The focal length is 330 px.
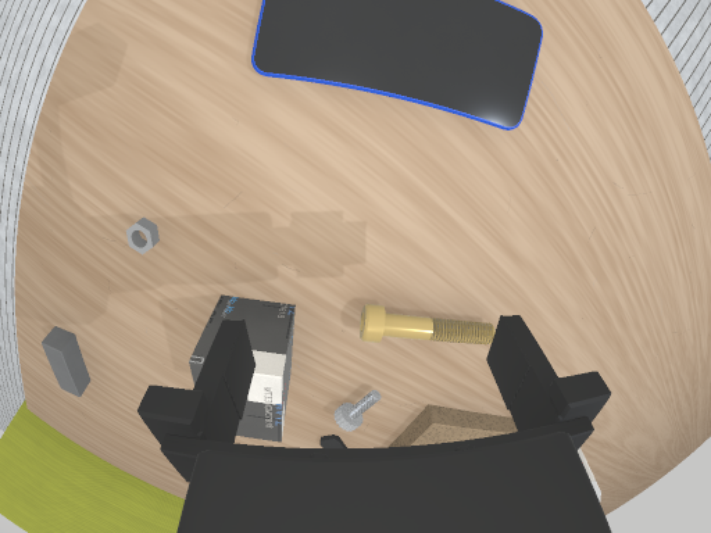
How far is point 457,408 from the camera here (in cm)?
28.6

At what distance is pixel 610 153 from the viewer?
172 millimetres

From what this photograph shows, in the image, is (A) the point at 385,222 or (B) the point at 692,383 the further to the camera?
(B) the point at 692,383

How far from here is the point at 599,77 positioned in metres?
0.147

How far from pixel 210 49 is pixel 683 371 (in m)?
0.668

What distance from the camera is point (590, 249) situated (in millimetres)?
207

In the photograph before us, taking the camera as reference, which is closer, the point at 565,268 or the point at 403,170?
the point at 403,170

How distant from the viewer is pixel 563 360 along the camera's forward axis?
265 millimetres

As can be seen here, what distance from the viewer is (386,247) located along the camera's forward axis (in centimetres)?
20.2

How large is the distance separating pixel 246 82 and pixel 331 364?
20.1cm

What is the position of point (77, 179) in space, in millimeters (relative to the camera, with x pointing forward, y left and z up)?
(166, 189, 59)

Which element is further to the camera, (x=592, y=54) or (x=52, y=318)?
(x=52, y=318)

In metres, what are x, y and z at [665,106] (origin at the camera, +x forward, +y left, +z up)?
(0.150, -0.230, 0.119)

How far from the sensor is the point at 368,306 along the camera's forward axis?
209 millimetres

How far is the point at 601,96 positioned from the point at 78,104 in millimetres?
333

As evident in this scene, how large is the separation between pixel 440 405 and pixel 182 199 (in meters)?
0.268

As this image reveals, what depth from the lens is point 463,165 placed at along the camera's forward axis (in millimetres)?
178
